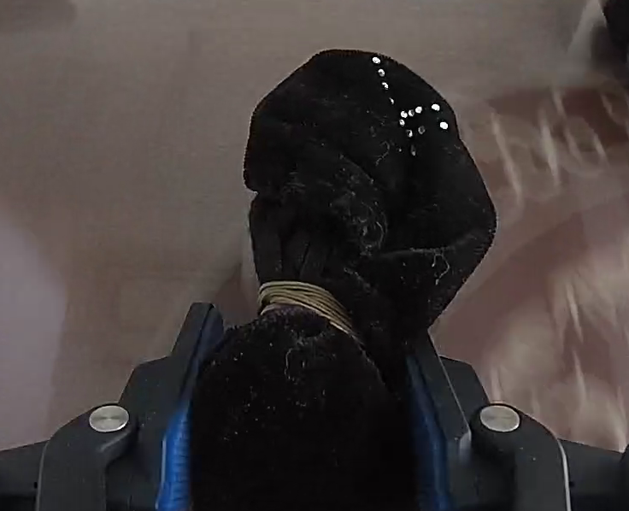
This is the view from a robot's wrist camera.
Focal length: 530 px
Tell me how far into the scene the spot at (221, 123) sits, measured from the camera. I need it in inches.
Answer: Somewhere near 6.8 inches.
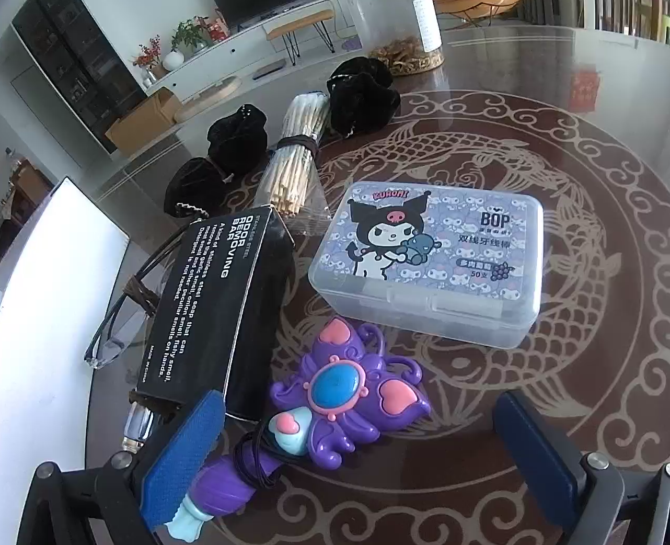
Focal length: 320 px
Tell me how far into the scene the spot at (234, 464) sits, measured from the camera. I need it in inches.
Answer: Somewhere near 4.0 inches.
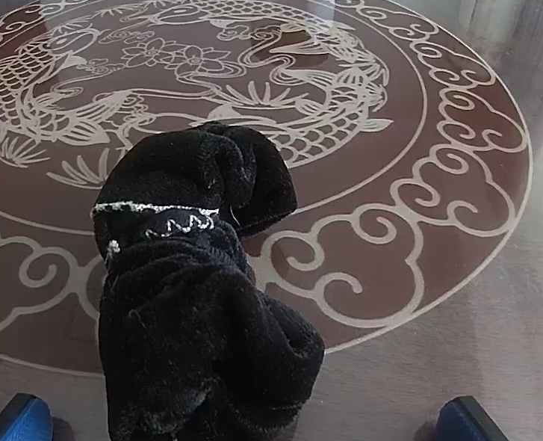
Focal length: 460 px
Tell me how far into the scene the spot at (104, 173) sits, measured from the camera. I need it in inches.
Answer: Somewhere near 6.5 inches.
